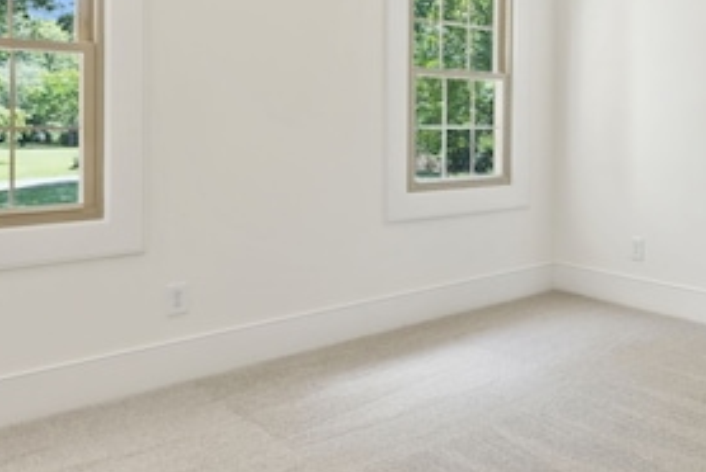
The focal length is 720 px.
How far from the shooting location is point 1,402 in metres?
3.19

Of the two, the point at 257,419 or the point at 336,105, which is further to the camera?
the point at 336,105

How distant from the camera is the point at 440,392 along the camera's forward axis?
10.5 feet

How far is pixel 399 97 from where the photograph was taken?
13.0 ft

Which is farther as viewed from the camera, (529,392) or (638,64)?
(638,64)

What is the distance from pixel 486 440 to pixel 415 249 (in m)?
1.58

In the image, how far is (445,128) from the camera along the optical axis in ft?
14.2

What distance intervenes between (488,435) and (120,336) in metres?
1.60

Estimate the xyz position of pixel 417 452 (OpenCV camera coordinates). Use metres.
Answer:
(0.25, 0.74, 2.67)

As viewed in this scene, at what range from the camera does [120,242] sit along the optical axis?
131 inches

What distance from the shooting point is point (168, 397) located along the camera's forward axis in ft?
11.1

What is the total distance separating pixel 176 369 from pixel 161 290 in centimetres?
35

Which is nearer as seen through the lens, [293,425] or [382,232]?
[293,425]

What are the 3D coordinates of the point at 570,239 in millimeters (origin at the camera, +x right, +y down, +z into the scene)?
(1439, 33, 4658)

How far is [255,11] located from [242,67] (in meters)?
0.27

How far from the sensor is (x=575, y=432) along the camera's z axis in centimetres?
270

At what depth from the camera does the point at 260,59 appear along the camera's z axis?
3.51 metres

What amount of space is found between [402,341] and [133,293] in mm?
1288

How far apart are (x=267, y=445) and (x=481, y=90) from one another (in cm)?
251

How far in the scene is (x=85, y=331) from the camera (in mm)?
3330

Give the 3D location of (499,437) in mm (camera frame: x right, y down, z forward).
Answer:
(551, 727, 2724)
